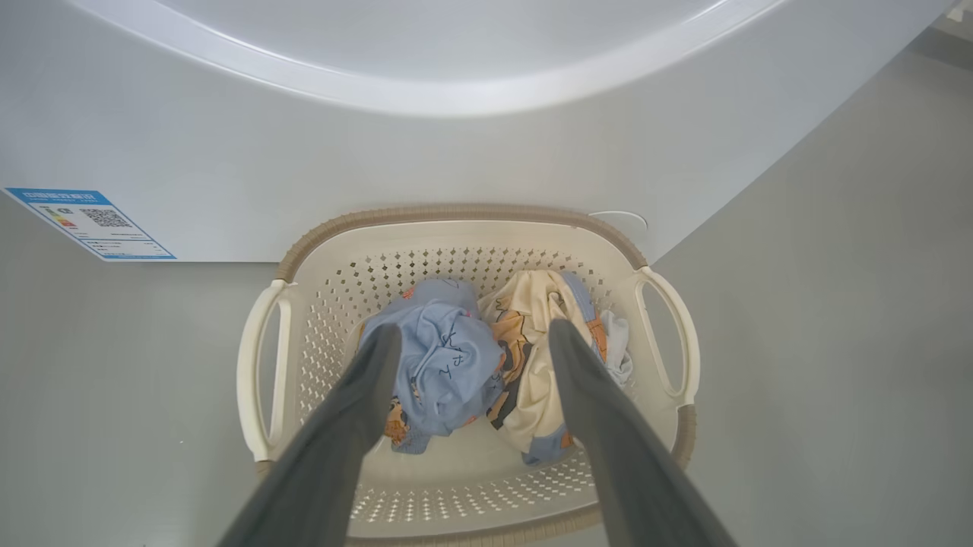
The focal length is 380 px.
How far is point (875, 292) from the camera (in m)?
0.531
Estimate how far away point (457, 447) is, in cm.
34.0
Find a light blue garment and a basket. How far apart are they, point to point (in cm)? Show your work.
Light blue garment: at (447, 392), depth ≈ 27.1 cm
Basket: at (454, 496), depth ≈ 28.8 cm
Offset in the image plane ≈ 8.7 cm
Depth offset = 28.8 - 27.1 = 1.7 cm
Distance = √(offset in the image plane² + depth offset²) = √(8.7² + 1.7²) = 8.9 cm
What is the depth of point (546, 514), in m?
0.235
